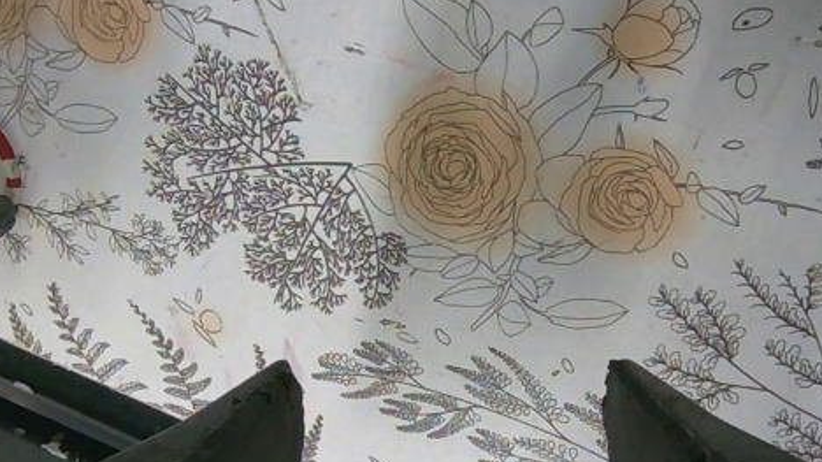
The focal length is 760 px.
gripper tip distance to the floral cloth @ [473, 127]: 6.9 cm
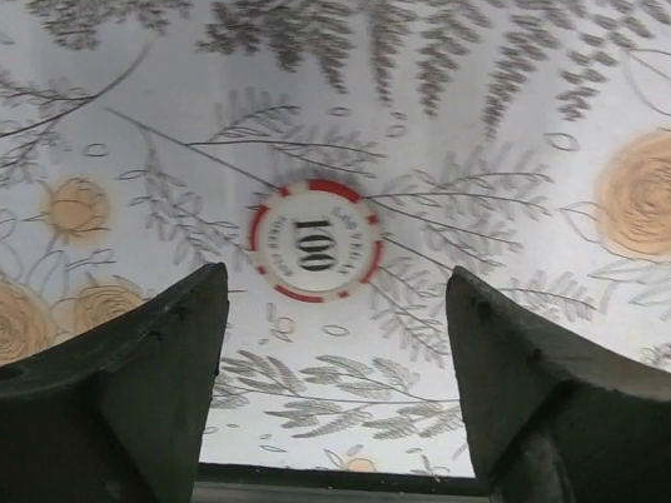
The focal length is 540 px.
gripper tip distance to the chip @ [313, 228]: 2.0 cm
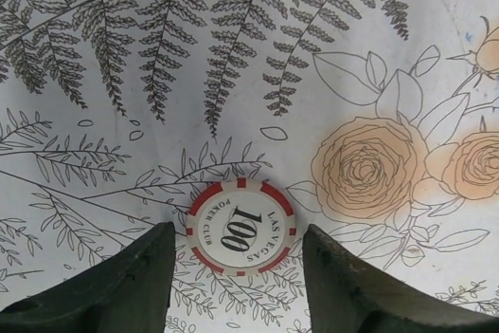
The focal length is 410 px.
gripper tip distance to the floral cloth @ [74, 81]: 7.5 cm
